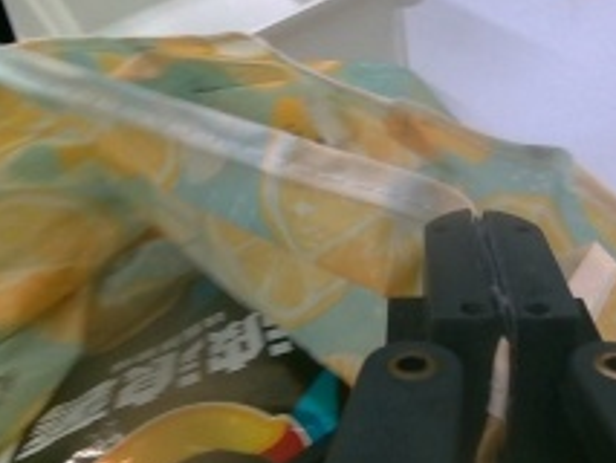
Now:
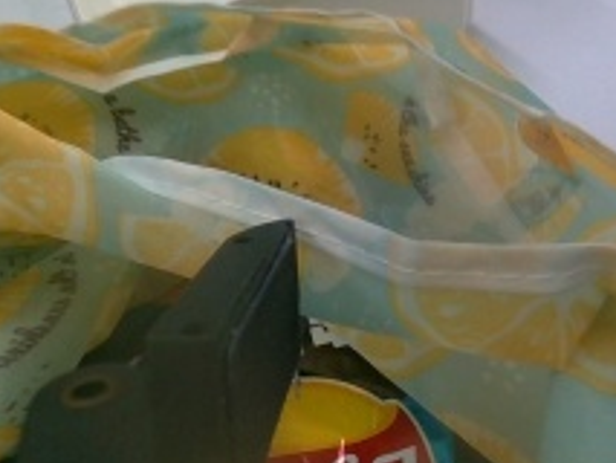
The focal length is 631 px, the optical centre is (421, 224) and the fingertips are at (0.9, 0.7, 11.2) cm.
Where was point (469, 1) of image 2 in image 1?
[403, 51]
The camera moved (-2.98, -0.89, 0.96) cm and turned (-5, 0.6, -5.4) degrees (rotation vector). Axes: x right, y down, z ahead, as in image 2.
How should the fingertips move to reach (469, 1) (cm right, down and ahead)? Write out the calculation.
In image 1: (403, 51)
Lens distortion: small
With the camera's turn undone = (403, 51) rotated by (5, -0.6, 5.4) degrees = (415, -11)
Shift in x = 415 - 469 = -54 px
Pixels from centre = 415 - 421 = -6 px
Depth = (focal length * move right - pixels from centre * move ahead) / shift = (631 * (-2.98) - (-6) * 0.96) / (-54) = (-1880.38 - (-5.76)) / (-54) = -1874.62 / (-54) = 34.7 cm
Right of the camera = (x - centre x) * depth / focal length = (469 - 421) * 34.7 / 631 = 2.6 cm
Down from the camera = (y - centre y) * depth / focal length = (1 - 224) * 34.7 / 631 = -12.3 cm
From the fingertips = (right, down, depth) - fingertips = (2.6, -12.3, 34.7) - (0.9, 0.7, 11.2) = (1.7, -13.0, 23.5) cm
Between the fingers? no
